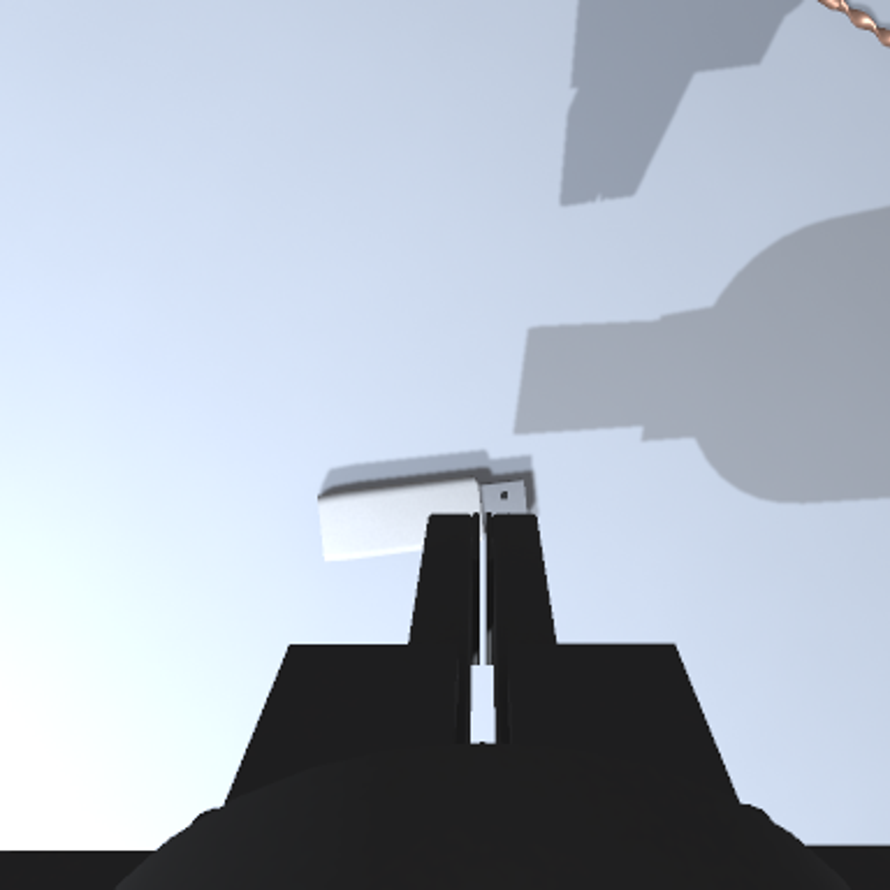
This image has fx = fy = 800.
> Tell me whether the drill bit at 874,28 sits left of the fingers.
No.
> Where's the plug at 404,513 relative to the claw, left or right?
Left.
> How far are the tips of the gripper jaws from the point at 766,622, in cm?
12.7 cm.
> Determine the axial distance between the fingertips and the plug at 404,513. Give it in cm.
6.6 cm.
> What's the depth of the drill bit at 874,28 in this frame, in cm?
22.1 cm.
